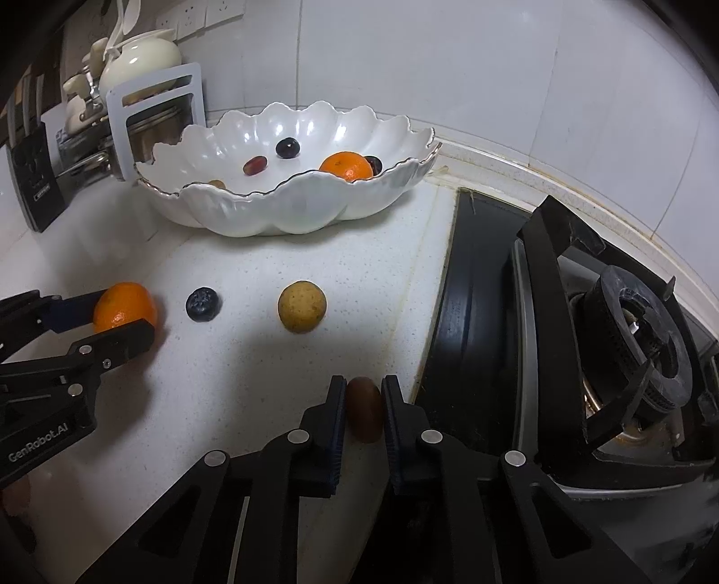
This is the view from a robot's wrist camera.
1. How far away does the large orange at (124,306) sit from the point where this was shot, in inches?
4.4
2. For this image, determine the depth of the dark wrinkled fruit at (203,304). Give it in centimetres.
14.3
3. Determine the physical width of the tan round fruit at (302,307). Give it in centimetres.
2.8
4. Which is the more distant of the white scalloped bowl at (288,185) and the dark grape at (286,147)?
dark grape
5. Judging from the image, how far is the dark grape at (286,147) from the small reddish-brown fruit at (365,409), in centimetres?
30.8
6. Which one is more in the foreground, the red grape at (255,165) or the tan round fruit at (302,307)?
tan round fruit
